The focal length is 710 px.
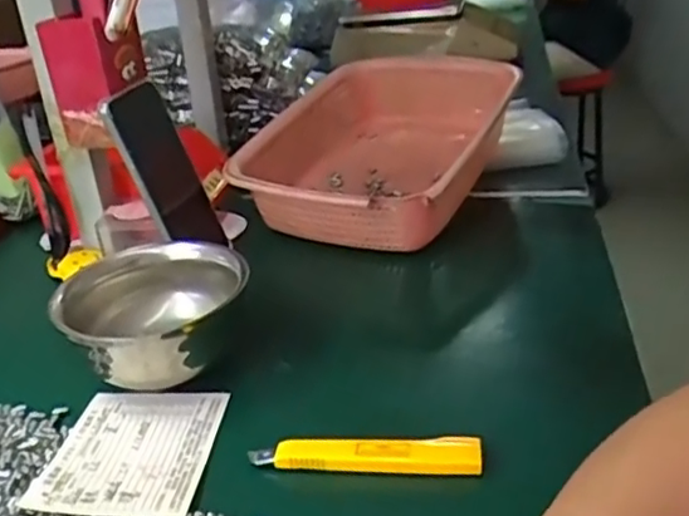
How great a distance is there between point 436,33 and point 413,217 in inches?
29.12

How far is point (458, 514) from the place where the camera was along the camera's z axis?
36.5cm

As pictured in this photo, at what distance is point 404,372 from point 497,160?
0.36 metres

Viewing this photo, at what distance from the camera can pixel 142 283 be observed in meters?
0.50

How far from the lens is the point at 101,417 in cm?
44.7

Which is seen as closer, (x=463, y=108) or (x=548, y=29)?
(x=463, y=108)

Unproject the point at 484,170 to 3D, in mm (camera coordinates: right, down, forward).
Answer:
(146, -92, 738)

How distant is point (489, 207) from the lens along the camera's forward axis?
0.70m

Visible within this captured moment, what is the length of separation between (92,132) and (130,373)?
0.21 metres

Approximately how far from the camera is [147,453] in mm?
417

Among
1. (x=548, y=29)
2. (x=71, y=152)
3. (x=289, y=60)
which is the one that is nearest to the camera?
(x=71, y=152)

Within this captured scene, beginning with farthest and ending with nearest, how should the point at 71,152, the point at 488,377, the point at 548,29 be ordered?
1. the point at 548,29
2. the point at 71,152
3. the point at 488,377

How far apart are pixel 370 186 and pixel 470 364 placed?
315mm

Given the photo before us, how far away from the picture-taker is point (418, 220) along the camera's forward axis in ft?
1.92

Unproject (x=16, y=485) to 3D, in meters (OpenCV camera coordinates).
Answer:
(-0.183, 0.127, 0.400)

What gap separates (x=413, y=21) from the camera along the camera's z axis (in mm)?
1248

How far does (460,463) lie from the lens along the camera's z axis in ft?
1.25

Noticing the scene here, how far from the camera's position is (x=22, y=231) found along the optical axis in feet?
2.40

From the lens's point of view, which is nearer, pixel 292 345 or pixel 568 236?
pixel 292 345

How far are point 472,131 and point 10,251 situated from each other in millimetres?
512

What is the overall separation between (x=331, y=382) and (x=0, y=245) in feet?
1.39

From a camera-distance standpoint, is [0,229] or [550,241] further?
[0,229]

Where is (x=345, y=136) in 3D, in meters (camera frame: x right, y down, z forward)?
(0.001, -0.137, 0.795)
